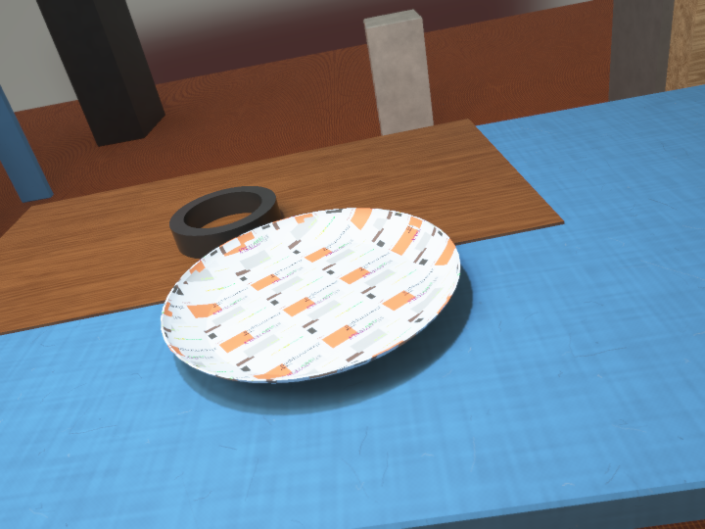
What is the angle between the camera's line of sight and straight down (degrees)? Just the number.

60

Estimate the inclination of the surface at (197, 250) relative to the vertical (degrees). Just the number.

0

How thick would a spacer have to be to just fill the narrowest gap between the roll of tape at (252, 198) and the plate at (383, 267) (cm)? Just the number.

1.4

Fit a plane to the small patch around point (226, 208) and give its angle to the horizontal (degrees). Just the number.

90

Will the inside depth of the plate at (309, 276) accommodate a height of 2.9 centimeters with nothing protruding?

no

